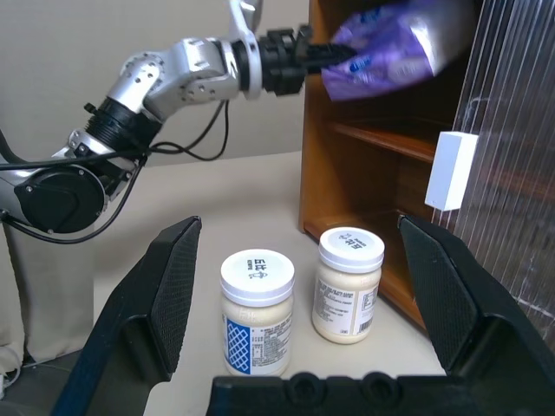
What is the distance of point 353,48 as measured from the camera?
0.351m

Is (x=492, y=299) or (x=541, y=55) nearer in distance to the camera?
(x=492, y=299)

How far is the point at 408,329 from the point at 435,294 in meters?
0.275

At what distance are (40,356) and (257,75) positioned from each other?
1178mm

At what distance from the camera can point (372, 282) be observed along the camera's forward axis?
28.3 cm

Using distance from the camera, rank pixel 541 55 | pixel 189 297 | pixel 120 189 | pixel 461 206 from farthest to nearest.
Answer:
pixel 120 189 > pixel 461 206 > pixel 541 55 > pixel 189 297

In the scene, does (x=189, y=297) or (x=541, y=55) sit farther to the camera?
(x=541, y=55)

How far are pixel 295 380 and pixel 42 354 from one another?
4.308 ft

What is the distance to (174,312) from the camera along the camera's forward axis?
81 mm

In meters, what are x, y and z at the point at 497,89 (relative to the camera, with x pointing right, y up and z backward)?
(0.151, 0.079, -0.227)

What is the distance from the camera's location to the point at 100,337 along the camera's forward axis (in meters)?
0.064

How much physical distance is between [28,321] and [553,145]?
1.281 m

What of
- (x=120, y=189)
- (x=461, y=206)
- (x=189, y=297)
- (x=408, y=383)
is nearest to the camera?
(x=408, y=383)

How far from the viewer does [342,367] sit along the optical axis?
28.4cm

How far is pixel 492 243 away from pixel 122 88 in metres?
0.342

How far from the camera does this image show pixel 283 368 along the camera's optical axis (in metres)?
0.271

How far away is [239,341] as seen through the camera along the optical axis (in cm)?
25.1

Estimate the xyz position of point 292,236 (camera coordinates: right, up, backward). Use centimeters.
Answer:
(2.7, -4.0, -47.6)

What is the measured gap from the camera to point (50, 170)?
0.951 ft

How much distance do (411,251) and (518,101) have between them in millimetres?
184

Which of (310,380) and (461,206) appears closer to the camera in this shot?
(310,380)

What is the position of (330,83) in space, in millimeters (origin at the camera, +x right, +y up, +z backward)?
(60, 130, -356)

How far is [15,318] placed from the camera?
0.974 meters
